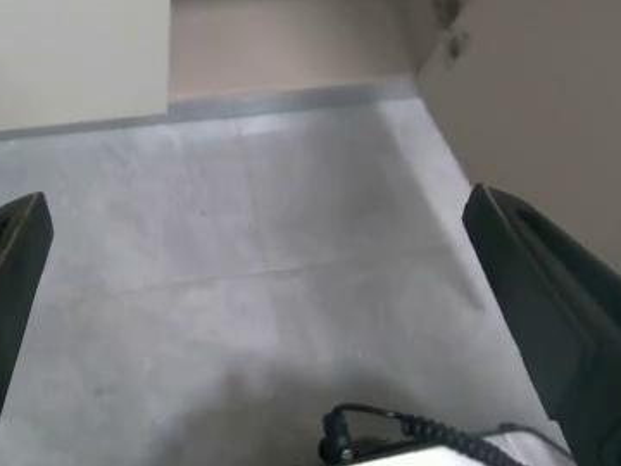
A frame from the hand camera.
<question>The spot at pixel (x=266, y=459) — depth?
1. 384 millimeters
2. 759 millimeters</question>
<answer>2</answer>
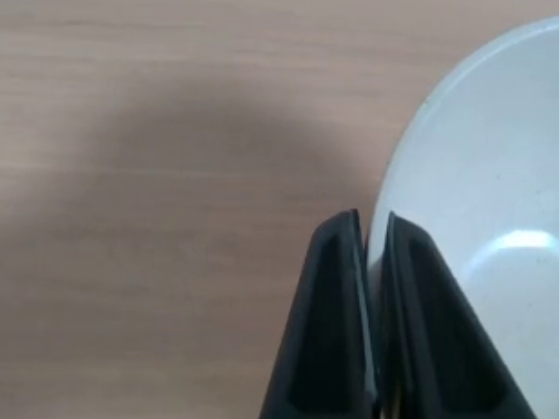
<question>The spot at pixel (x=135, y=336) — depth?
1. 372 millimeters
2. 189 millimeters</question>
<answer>2</answer>
